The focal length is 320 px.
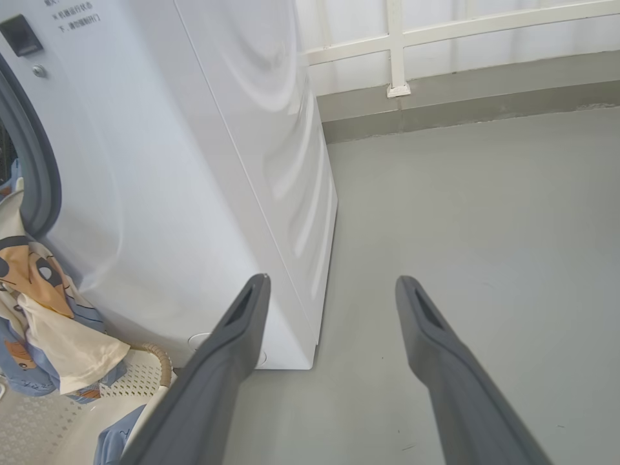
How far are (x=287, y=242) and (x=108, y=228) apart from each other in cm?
18.0

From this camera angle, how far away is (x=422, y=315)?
0.276ft

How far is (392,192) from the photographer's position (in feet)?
2.410

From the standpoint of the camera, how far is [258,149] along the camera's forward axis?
0.321 metres

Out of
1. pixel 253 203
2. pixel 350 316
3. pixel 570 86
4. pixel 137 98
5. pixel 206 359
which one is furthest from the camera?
pixel 570 86

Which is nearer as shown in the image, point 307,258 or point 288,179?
point 288,179

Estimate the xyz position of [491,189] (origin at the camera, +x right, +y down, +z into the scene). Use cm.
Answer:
(38.2, -9.0, 65.4)

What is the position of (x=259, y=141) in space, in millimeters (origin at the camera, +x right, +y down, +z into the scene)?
(-50, -91, 323)

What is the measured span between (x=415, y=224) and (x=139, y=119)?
53.3 cm

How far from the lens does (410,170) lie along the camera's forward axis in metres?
0.784

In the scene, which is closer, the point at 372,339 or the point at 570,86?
the point at 372,339

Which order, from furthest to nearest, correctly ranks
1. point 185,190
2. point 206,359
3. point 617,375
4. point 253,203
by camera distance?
point 617,375 → point 253,203 → point 185,190 → point 206,359

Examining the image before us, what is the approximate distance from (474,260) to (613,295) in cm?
18.9

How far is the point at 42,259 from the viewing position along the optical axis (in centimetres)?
34.0

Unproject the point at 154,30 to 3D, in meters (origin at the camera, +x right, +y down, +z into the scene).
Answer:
(-0.093, -0.121, 0.191)

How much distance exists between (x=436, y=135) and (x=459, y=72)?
0.318 m

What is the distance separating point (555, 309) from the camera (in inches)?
16.93

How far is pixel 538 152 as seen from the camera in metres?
0.709

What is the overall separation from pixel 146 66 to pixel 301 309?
310 millimetres

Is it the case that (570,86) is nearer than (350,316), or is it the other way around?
(350,316)

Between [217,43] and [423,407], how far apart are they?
444 mm

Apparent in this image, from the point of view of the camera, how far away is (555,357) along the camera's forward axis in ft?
1.263

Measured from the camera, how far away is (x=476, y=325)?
0.445 metres
